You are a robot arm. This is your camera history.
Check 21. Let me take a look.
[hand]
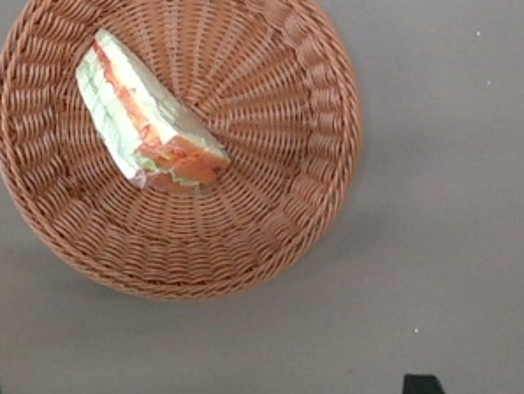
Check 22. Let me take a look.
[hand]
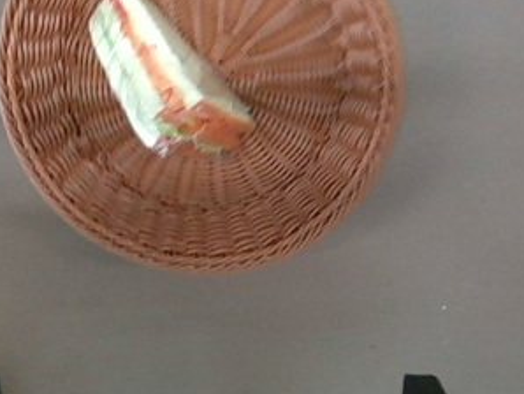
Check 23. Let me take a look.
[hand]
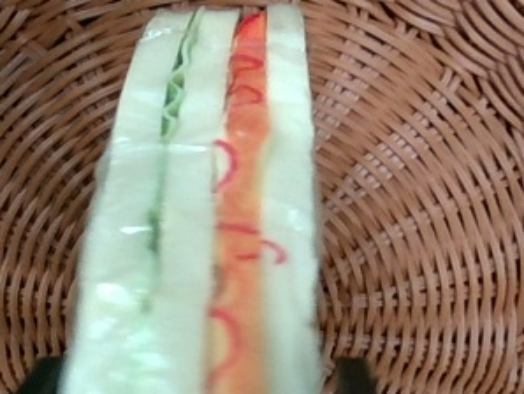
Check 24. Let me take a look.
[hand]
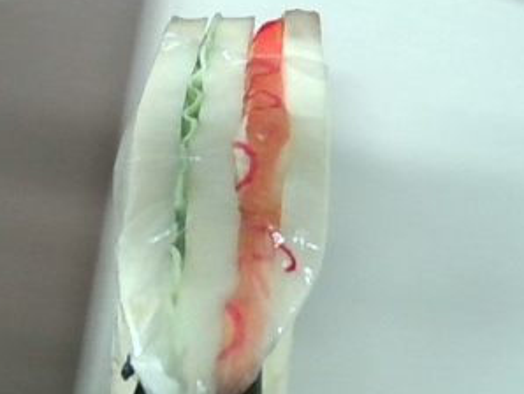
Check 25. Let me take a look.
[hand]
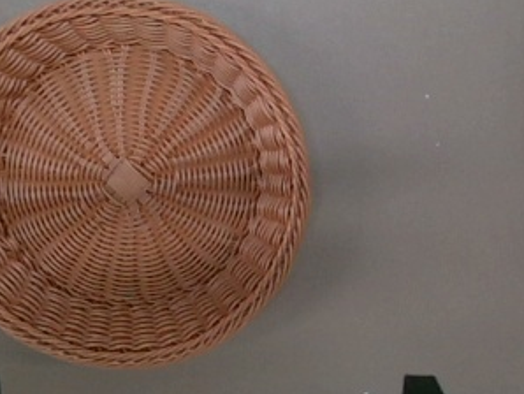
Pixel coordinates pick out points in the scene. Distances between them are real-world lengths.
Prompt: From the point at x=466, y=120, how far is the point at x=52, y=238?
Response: Close to 36.5 centimetres.

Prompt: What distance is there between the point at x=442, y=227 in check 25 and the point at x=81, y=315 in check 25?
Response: Around 31.8 centimetres, point to point.

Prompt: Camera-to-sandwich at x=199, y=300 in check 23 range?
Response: I'd estimate 13.3 centimetres.

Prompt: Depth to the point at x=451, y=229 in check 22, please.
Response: Around 58.3 centimetres.

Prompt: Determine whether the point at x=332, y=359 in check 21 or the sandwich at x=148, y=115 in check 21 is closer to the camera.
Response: The closer one is the sandwich at x=148, y=115 in check 21.

